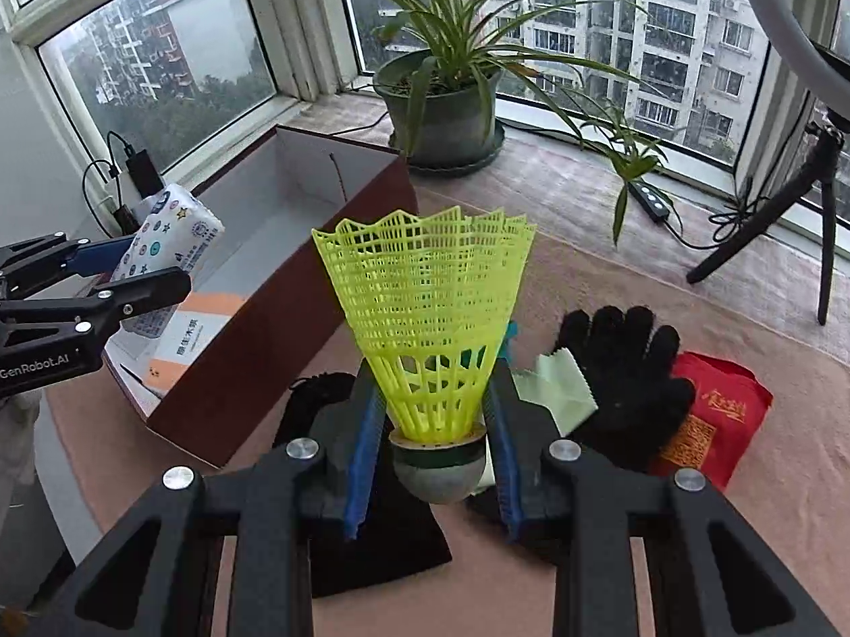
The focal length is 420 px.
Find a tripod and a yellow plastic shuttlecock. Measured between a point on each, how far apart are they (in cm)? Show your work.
Tripod: at (769, 213), depth ≈ 28.2 cm
Yellow plastic shuttlecock: at (425, 289), depth ≈ 11.1 cm
Difference across the image ≈ 30.9 cm
Depth difference = 28.2 - 11.1 = 17.1 cm
Distance = sqrt(difference across the image^2 + depth difference^2) = sqrt(30.9^2 + 17.1^2) = 35.3 cm
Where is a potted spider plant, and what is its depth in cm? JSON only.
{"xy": [451, 104], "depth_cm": 42.6}
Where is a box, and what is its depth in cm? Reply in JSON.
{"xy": [260, 311], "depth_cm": 28.5}
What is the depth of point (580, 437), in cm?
25.9
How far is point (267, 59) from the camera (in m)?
0.655
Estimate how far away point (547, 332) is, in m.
0.349
